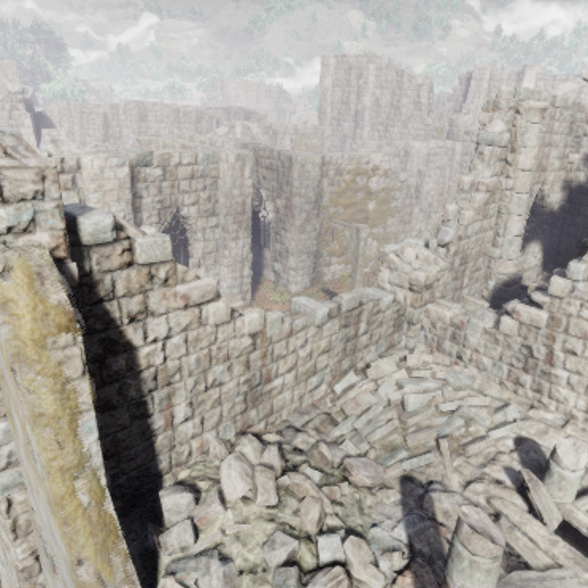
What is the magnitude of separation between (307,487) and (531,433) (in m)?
5.47

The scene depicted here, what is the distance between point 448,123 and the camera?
37347 mm

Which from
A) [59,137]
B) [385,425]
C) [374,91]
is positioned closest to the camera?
[385,425]

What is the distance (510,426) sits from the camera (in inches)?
404

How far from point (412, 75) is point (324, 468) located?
1475 inches

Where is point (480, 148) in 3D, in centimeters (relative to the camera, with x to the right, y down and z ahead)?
(556, -429, 1473)

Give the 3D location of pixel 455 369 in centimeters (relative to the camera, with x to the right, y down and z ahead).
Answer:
(380, 177, 1164)

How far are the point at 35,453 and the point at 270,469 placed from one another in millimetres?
3528

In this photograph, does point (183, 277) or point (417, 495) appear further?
point (417, 495)

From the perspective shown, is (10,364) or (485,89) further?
(485,89)

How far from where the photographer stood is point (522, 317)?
11.2 metres

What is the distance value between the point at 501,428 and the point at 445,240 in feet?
18.8

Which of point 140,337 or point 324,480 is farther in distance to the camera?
point 324,480

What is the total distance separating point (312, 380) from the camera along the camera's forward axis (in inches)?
441

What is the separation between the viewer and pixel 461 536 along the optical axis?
531 centimetres

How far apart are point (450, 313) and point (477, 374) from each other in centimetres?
166

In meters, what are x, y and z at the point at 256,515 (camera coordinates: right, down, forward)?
(-0.53, 3.31, 7.61)

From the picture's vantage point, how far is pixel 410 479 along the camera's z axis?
9199 millimetres

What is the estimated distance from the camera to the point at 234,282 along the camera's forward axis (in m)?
20.6

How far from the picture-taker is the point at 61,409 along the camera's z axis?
18.7ft

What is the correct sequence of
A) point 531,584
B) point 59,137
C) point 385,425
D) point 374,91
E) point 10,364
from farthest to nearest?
point 374,91 → point 59,137 → point 385,425 → point 531,584 → point 10,364

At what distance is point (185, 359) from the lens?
8.38 m

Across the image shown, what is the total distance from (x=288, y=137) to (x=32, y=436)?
41485 millimetres
